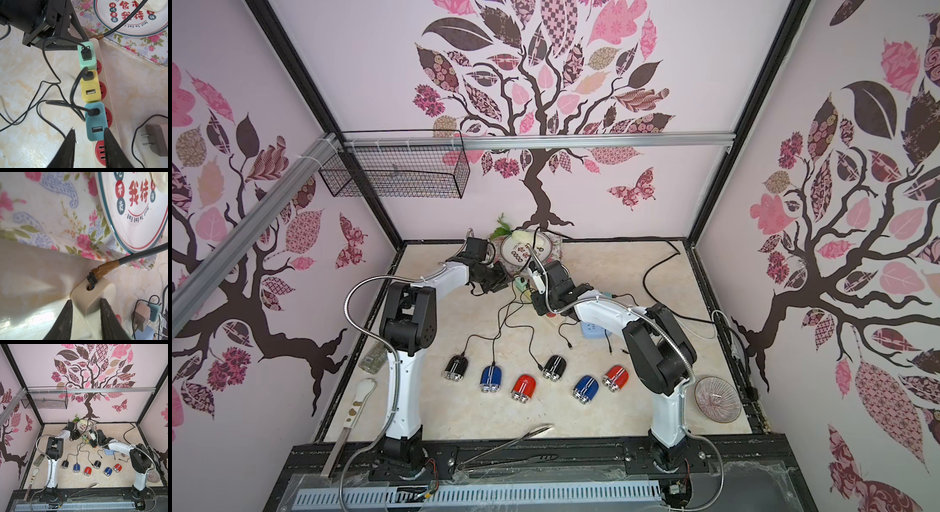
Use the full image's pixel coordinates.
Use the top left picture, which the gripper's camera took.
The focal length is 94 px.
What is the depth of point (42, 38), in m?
0.144
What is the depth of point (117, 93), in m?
0.202
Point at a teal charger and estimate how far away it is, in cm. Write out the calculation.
Position in the image: (94, 120)
Opposite edges: (85, 122), (107, 120)
Apparent span = sqrt((107 - 85)^2 + (122 - 120)^2) = 22 px
Actual span ≈ 2.6 cm
Depth = focal length * actual span / apparent span = 94 * 2.6 / 22 = 11.1 cm
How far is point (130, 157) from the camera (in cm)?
16.7
